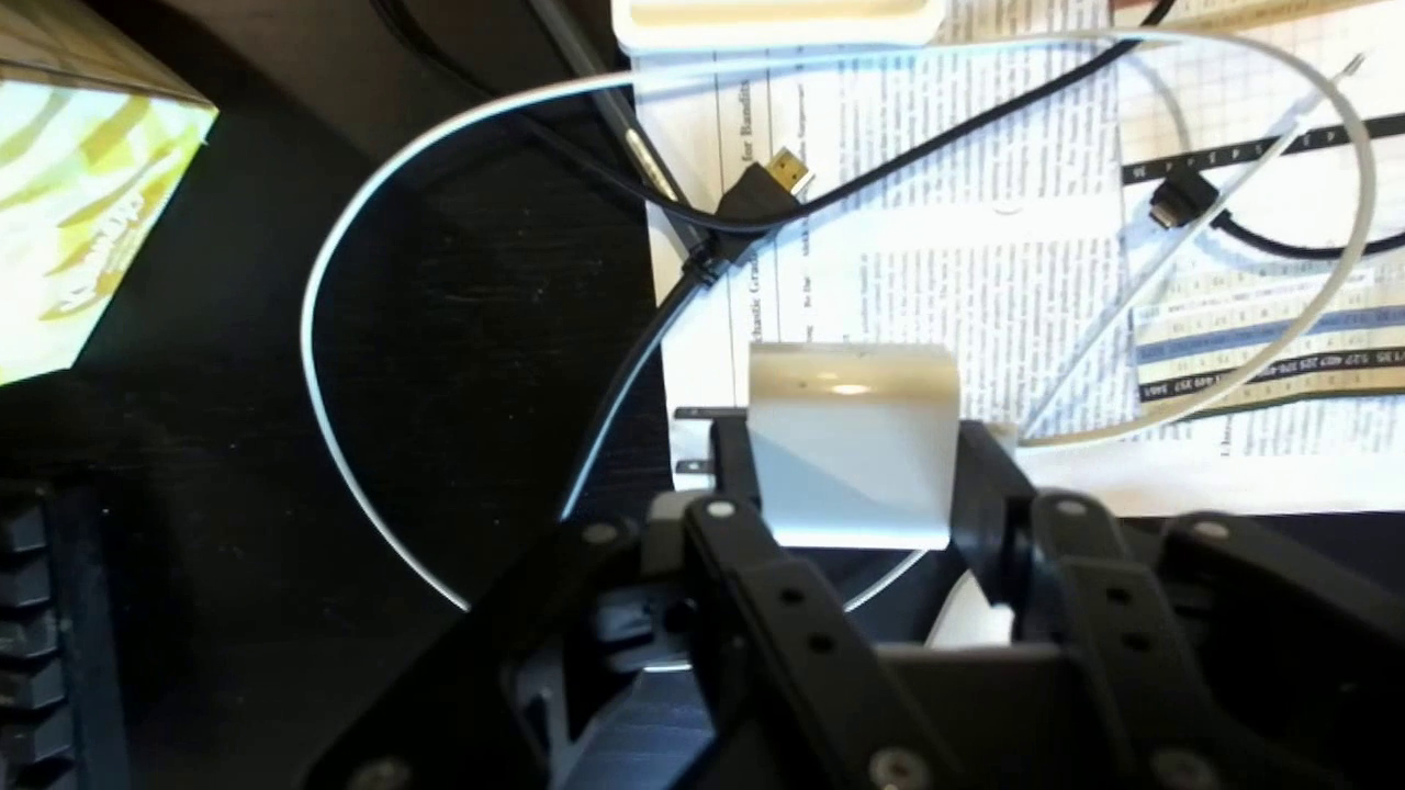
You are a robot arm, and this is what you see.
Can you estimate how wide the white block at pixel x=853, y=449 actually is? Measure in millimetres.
41 millimetres wide.
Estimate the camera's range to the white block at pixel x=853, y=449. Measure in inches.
It's 6.3 inches away.
